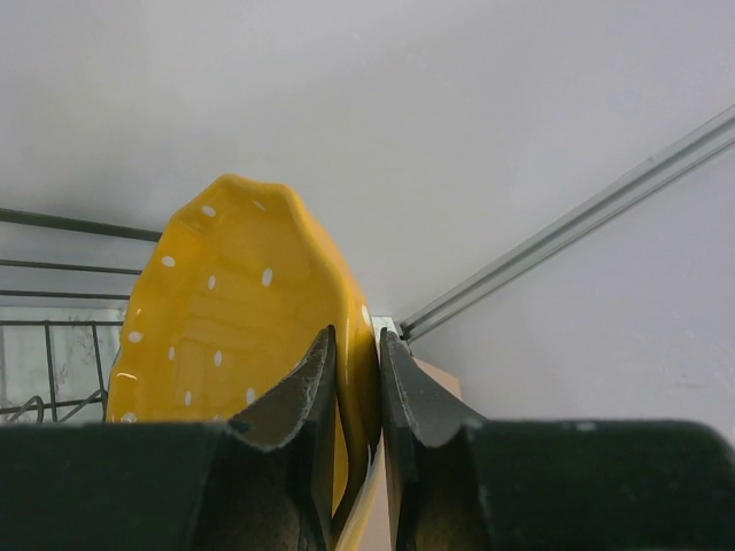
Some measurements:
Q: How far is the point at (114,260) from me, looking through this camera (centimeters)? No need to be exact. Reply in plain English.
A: The point at (114,260) appears at a camera distance of 31 centimeters.
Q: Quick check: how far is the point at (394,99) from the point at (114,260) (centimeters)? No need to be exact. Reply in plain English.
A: Measured in 3D, the distance from the point at (394,99) to the point at (114,260) is 22 centimeters.
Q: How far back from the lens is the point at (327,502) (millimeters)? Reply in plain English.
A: Relative to the camera, the point at (327,502) sits at a depth of 87 millimeters.
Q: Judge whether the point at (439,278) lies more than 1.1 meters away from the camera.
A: no
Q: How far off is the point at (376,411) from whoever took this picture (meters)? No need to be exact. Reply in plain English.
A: The point at (376,411) has a depth from the camera of 0.12 meters.
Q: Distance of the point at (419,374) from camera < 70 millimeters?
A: no
